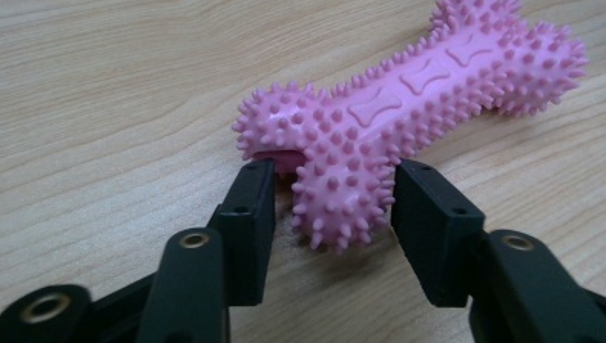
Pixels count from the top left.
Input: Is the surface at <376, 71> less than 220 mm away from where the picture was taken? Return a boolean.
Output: True
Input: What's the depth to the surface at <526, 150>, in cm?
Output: 13
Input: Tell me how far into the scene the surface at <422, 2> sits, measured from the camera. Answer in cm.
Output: 16
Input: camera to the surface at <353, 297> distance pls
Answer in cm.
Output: 10
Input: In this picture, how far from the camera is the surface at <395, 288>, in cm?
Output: 11
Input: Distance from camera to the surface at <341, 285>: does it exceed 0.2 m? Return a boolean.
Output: False
